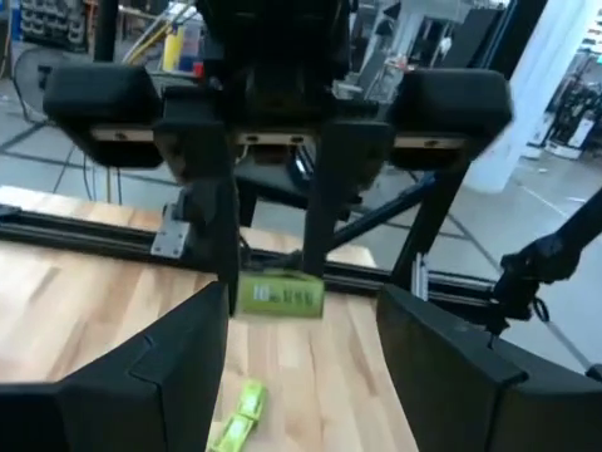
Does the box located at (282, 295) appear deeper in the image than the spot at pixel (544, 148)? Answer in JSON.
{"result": false}
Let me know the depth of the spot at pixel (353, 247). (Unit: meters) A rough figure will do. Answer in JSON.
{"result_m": 0.89}
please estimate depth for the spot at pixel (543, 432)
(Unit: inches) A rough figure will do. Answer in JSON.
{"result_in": 2}
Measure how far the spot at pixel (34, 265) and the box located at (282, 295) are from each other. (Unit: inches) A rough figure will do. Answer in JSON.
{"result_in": 24}
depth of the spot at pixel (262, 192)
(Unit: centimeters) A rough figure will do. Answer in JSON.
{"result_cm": 97}
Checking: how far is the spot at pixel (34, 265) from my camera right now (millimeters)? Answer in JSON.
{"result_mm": 584}
